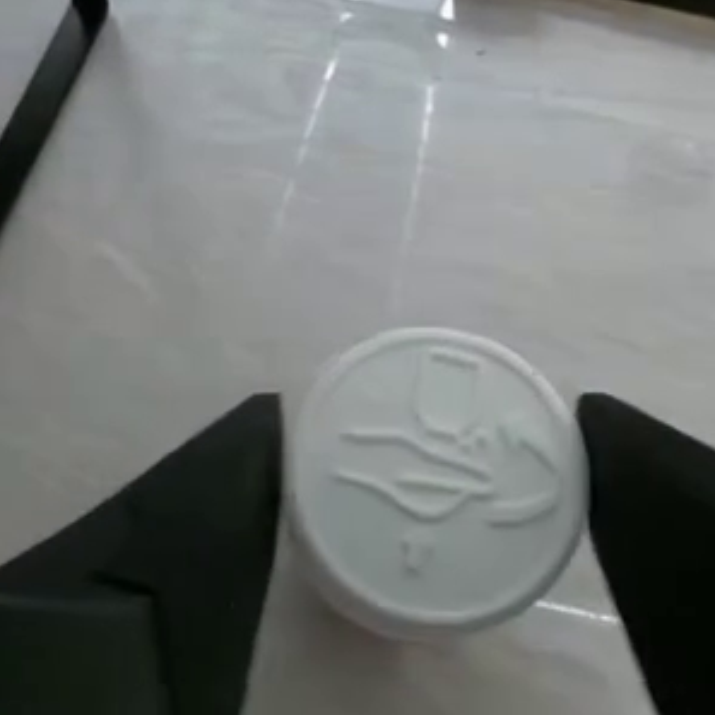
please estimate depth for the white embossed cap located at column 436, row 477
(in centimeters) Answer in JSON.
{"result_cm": 9.5}
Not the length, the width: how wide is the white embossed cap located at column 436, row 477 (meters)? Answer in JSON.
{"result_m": 0.037}
